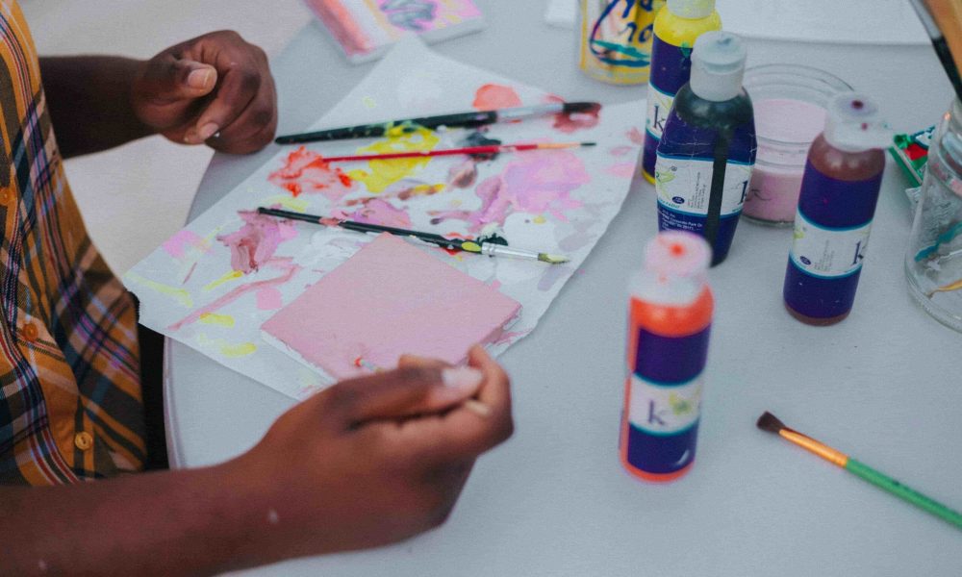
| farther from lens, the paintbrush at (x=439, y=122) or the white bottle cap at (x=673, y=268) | paintbrush |
